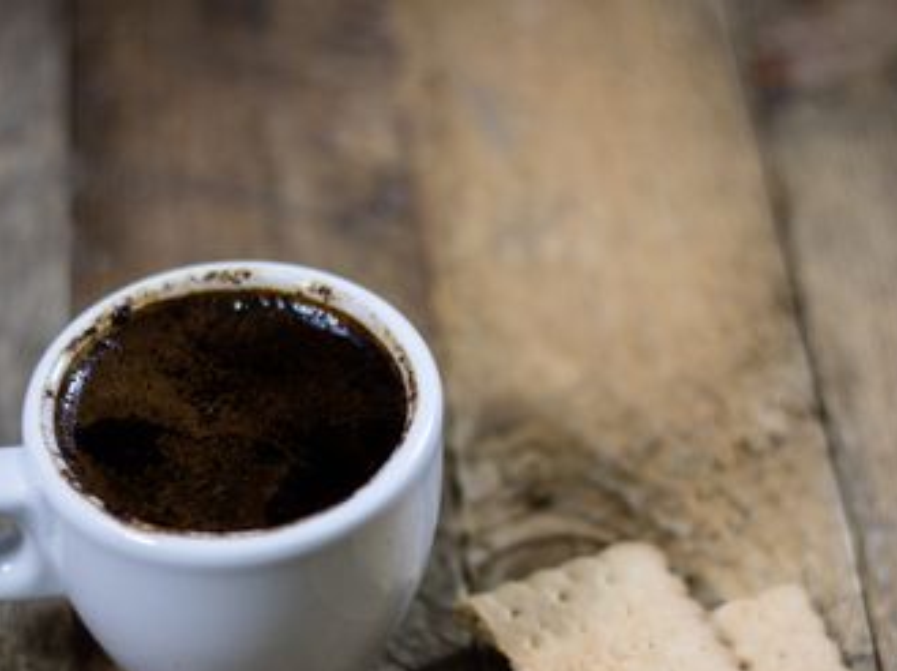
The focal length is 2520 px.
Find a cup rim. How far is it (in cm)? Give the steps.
Location: (246, 538)
Edges: (28, 451), (437, 385)
Size in pixels = sqrt((437 - 28)^2 + (451 - 385)^2) = 414 px
Real size: about 6.3 cm
Depth = focal length * real size / size in pixels = 2520 * 6.3 / 414 = 38.3 cm
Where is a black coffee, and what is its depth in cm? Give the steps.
Location: (227, 410)
Edges: (55, 424), (407, 396)
Size in pixels = sqrt((407 - 55)^2 + (424 - 396)^2) = 353 px
Real size: about 5.6 cm
Depth = focal length * real size / size in pixels = 2520 * 5.6 / 353 = 40.0 cm
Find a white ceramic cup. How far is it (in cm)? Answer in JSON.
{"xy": [194, 585], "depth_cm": 37.5}
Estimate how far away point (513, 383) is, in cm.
47.4
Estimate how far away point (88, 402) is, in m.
0.399
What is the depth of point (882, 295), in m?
0.490
